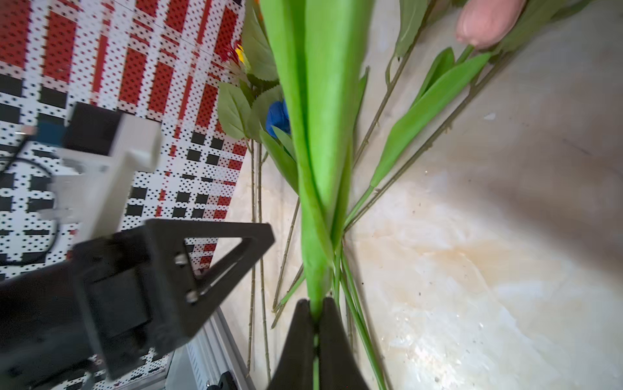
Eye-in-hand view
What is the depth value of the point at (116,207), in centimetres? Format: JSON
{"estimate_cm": 14.5}
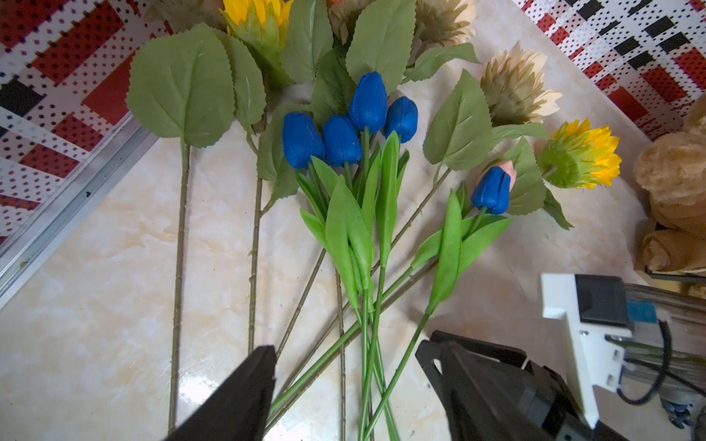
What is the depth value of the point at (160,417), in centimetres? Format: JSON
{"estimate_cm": 19.1}
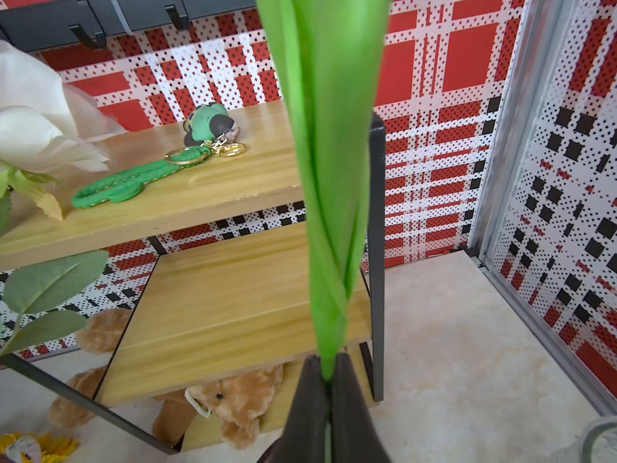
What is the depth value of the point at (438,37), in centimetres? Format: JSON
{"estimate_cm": 33.1}
